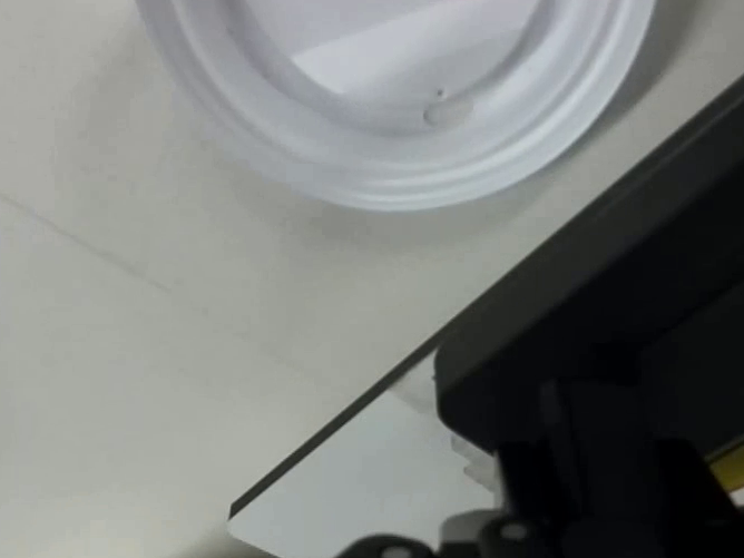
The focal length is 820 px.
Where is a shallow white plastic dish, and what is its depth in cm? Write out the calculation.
Pixel: (394, 95)
Endpoints: (188, 98), (610, 98)
Span in the image = 610 - 188 = 422 px
Actual span ≈ 8.3 cm
Distance = focal length · actual span / span in the image = 820 · 8.3 / 422 = 16.1 cm
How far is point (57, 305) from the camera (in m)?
0.204
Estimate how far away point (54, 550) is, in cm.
26.7
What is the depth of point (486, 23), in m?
0.163
